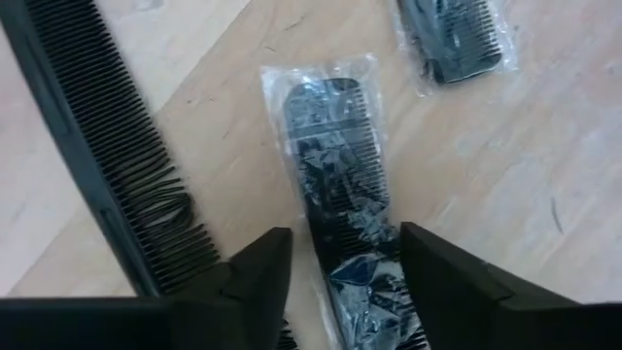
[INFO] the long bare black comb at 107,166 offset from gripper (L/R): left: 7.2 cm
